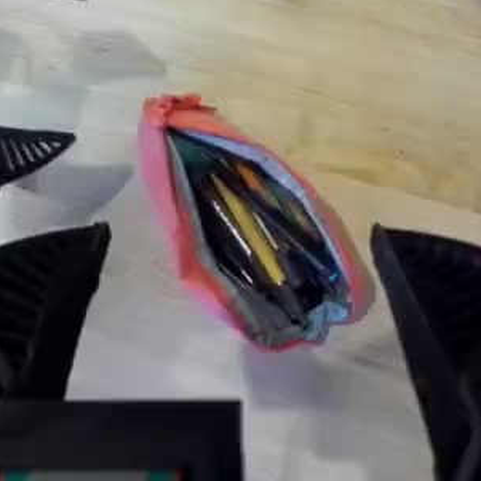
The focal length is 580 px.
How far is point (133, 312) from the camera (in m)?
0.48
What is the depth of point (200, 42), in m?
0.53
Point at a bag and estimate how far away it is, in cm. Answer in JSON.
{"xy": [267, 264], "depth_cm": 42.6}
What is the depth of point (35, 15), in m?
0.57
